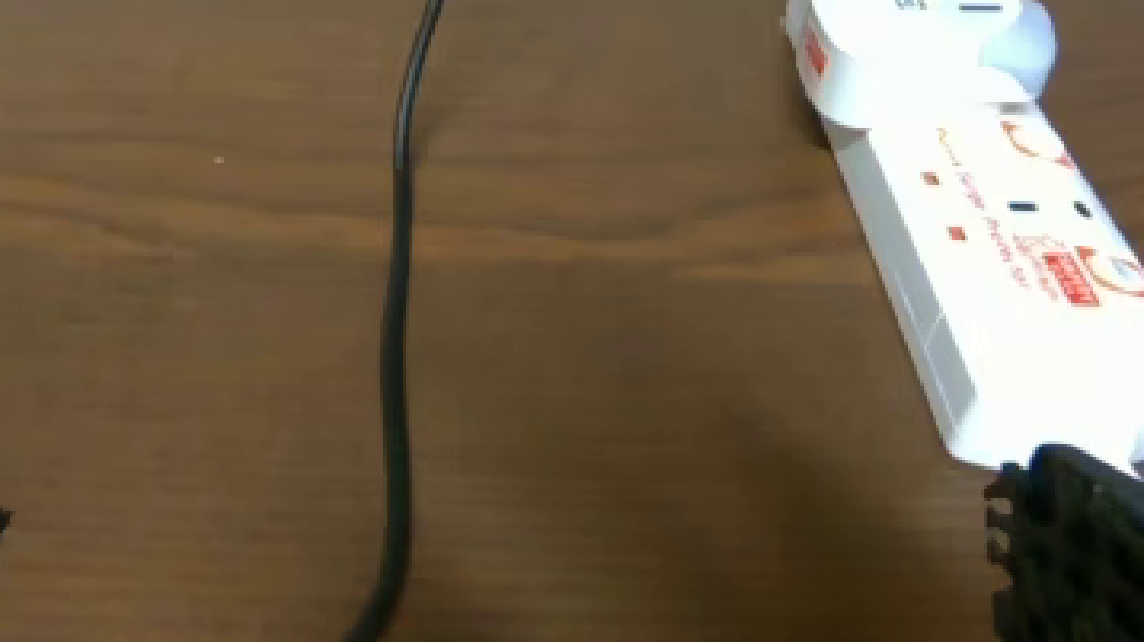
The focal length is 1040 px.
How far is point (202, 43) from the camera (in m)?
0.385
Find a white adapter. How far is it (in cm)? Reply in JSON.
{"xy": [1059, 359], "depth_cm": 24.3}
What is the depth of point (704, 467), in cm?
24.7
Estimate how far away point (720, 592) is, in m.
0.223
